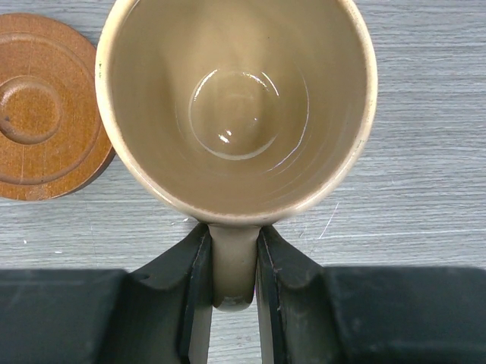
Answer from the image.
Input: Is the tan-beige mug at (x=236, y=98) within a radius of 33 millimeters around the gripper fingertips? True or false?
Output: False.
